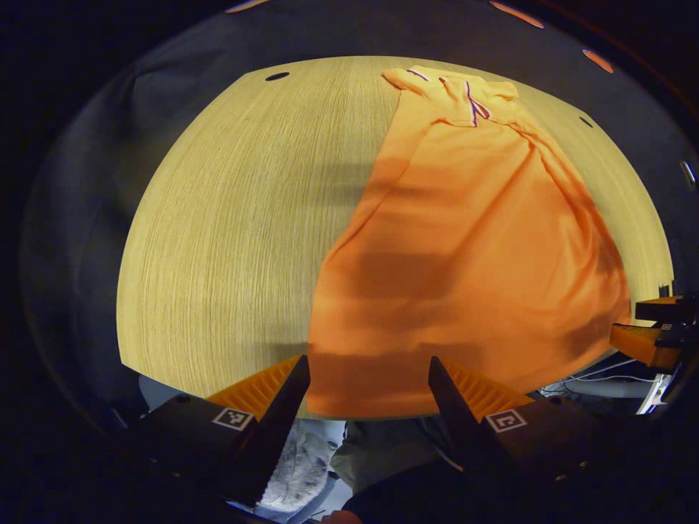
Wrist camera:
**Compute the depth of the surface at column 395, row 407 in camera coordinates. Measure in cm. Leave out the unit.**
15.8

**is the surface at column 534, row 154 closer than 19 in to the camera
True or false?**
True.

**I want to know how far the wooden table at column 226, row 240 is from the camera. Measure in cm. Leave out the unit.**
21.3

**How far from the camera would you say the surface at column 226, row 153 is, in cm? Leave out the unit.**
25.6

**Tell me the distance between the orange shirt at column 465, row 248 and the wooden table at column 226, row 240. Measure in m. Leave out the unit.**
0.234

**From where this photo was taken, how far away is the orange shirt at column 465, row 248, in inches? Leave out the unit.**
7.7

